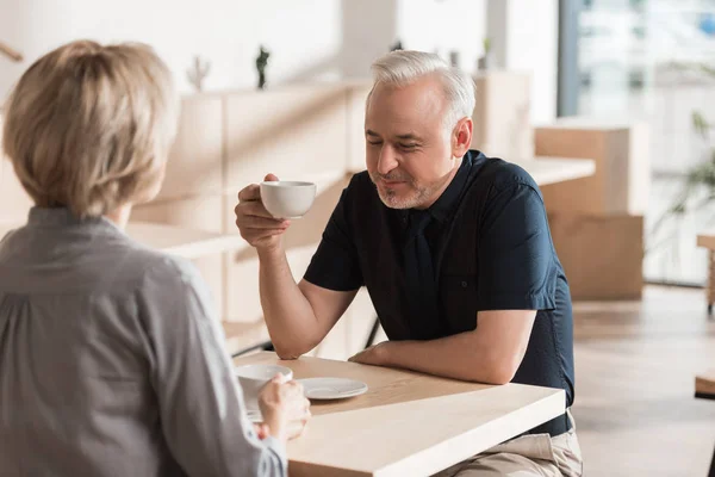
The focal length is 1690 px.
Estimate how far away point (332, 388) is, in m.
2.89
